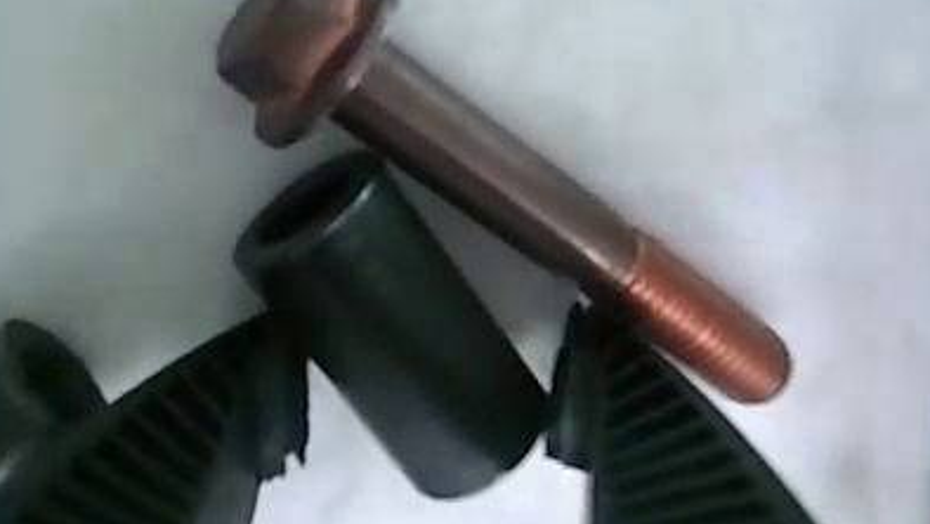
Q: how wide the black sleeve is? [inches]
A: 0.7 inches.
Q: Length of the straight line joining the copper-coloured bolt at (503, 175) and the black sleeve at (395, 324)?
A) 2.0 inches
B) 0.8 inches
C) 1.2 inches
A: B
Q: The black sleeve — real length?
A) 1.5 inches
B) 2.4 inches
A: A
